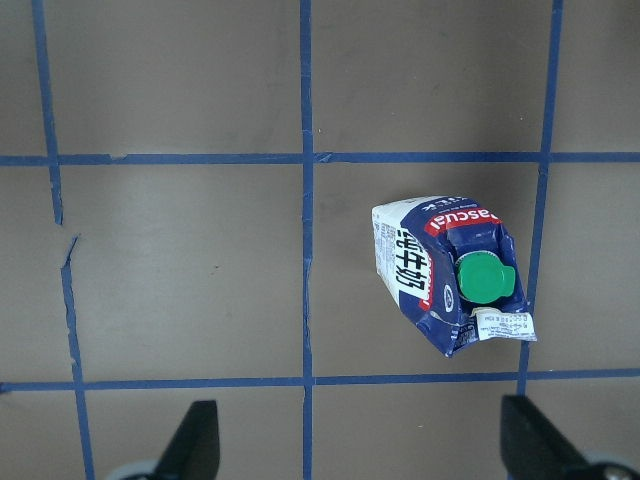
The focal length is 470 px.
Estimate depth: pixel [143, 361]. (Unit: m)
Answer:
roughly 0.496 m
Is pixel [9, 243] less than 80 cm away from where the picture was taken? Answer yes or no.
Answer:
yes
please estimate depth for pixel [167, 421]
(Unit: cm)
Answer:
roughly 51.2 cm
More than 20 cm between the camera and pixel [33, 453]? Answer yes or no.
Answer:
yes
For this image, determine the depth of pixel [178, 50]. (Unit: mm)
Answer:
roughly 432 mm
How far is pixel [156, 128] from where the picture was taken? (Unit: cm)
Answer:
roughly 44.6 cm
